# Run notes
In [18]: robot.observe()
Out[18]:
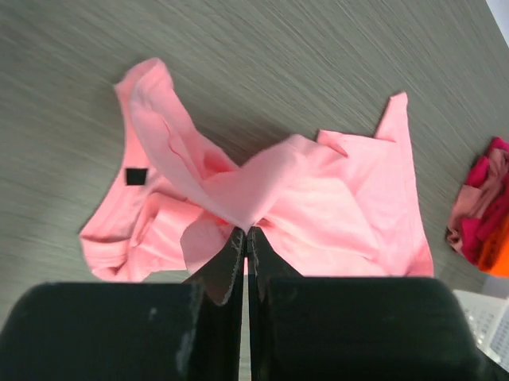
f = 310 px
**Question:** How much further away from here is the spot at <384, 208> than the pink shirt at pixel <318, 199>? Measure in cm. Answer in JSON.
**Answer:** {"estimate_cm": 9.6}

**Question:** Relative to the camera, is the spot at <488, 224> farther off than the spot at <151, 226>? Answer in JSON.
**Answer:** {"estimate": true}

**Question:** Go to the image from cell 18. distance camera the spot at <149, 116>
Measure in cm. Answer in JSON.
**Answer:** {"estimate_cm": 26.8}

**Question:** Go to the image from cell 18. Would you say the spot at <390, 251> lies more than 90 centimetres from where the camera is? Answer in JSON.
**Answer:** {"estimate": false}

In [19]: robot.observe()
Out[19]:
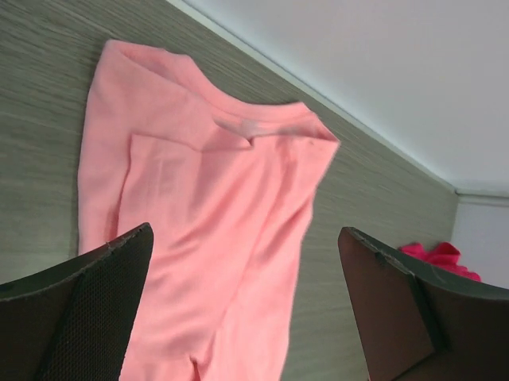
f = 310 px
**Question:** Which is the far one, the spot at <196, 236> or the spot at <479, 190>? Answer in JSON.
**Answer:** {"estimate": "spot at <479, 190>"}

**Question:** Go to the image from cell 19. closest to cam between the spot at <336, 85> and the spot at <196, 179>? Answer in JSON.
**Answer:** {"estimate": "spot at <196, 179>"}

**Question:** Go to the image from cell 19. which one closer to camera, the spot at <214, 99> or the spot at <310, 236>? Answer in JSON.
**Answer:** {"estimate": "spot at <214, 99>"}

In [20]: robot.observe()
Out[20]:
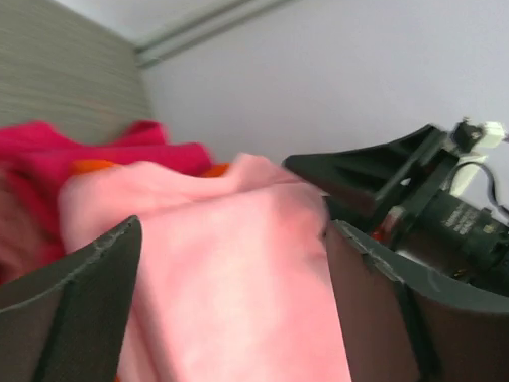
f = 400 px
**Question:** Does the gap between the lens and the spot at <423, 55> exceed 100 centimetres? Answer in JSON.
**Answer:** {"estimate": false}

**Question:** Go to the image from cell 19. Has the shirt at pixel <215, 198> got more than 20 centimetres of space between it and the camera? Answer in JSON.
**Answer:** {"estimate": true}

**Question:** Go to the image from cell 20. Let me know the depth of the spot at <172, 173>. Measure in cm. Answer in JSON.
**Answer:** {"estimate_cm": 22.6}

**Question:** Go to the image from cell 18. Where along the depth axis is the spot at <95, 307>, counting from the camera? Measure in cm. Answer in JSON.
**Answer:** {"estimate_cm": 3.2}

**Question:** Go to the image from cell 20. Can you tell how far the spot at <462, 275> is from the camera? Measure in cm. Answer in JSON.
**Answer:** {"estimate_cm": 26.9}

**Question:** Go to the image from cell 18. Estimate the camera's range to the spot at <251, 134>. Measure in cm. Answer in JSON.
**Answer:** {"estimate_cm": 34.8}

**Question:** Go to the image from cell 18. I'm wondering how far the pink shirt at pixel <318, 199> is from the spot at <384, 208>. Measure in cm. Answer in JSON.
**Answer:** {"estimate_cm": 15.9}

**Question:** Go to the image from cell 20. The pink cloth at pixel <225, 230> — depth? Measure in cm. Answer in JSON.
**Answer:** {"estimate_cm": 22.7}

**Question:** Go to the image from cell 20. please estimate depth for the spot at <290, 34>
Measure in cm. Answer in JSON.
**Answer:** {"estimate_cm": 47.1}

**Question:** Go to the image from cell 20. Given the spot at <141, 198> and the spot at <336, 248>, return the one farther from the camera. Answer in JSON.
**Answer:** {"estimate": "spot at <141, 198>"}

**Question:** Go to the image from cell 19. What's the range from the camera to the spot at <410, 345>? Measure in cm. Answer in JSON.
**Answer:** {"estimate_cm": 8.3}

